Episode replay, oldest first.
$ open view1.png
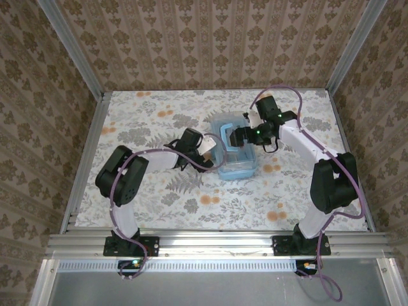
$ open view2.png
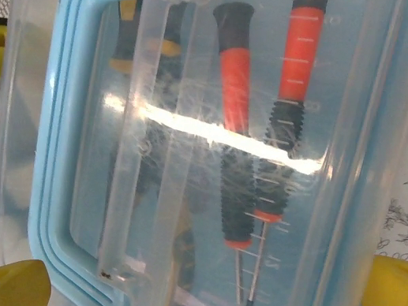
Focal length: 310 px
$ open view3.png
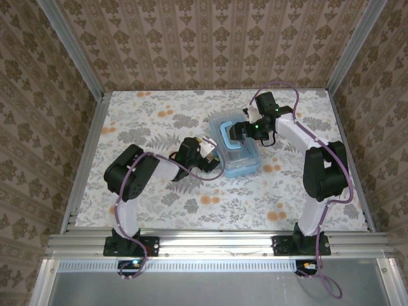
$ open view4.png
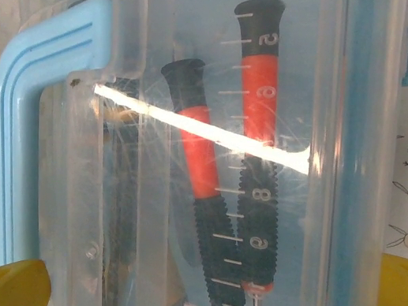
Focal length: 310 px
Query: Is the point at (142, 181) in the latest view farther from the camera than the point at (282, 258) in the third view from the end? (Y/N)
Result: Y
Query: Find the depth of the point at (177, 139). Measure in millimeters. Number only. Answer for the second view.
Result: 117
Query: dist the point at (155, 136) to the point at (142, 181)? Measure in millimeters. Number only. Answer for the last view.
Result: 19
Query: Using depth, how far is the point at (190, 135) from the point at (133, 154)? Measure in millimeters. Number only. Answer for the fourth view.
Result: 25
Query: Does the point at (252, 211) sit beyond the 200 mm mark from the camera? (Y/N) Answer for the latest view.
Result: N
